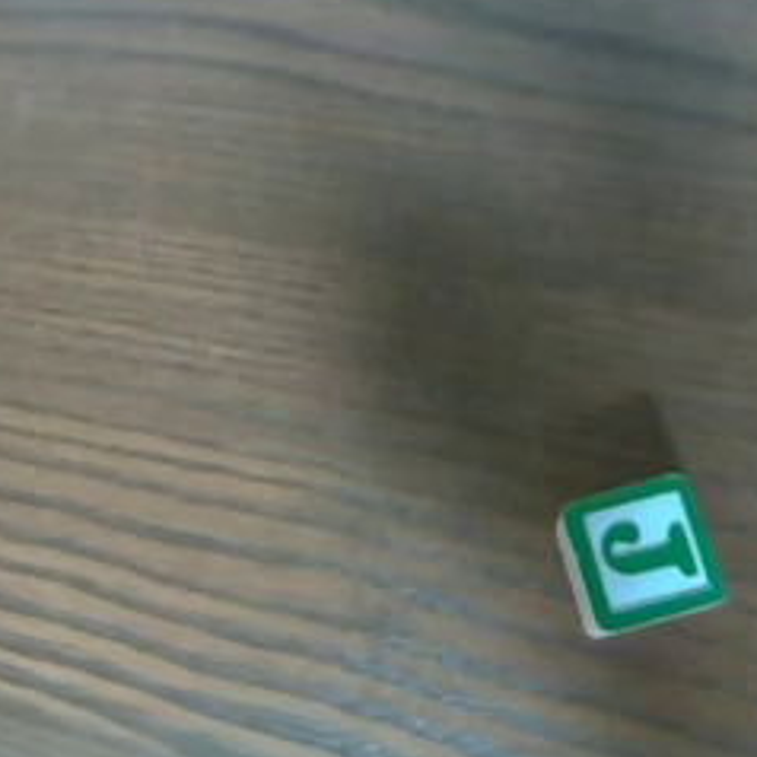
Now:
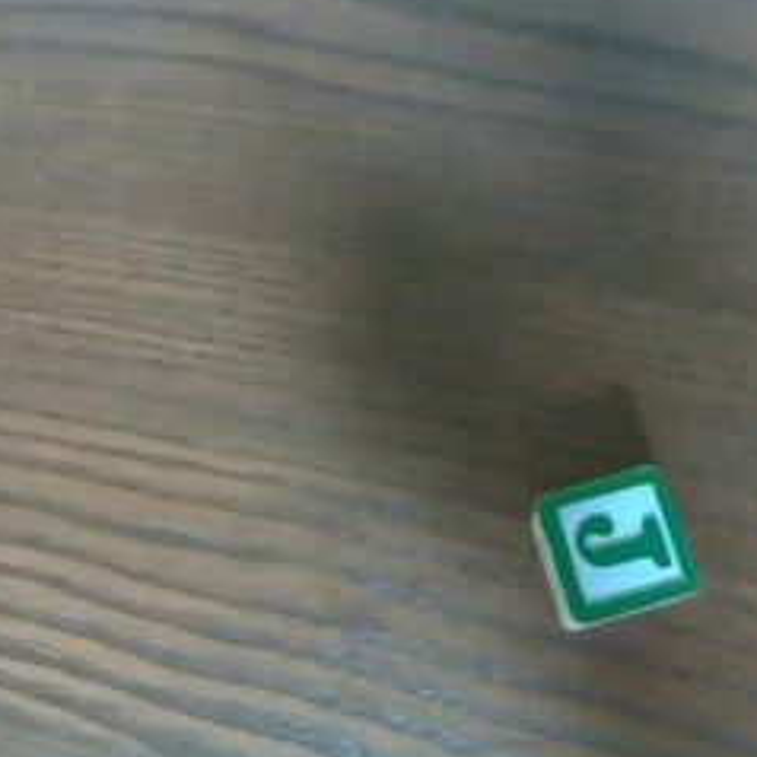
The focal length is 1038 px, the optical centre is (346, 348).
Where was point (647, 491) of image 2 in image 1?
[673, 499]
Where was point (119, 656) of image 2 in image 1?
[143, 658]
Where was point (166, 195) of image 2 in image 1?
[193, 200]
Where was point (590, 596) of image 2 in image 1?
[614, 604]
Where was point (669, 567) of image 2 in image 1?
[695, 576]
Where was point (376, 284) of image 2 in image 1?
[402, 290]
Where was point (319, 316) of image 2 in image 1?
[345, 321]
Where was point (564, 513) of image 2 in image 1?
[590, 520]
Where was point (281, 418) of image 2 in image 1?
[306, 422]
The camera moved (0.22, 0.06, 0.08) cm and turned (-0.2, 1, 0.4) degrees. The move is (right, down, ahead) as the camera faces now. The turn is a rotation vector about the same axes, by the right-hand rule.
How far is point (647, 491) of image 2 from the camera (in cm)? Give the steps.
Same point in image 1: (673, 499)
Lens distortion: small
With the camera's turn undone = (673, 499) rotated by (0.2, -1, -0.4) degrees = (654, 492)
Parallax in x = 654 - 647 = 7 px, too small to triangulate
Depth by eye ≈ 23.6 cm
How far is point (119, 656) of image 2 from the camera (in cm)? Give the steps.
Same point in image 1: (143, 658)
Lens distortion: small
With the camera's turn undone = (143, 658) rotated by (0.2, -1, -0.4) degrees = (127, 657)
Parallax in x = 127 - 119 = 8 px, too small to triangulate
Depth by eye ≈ 27.0 cm
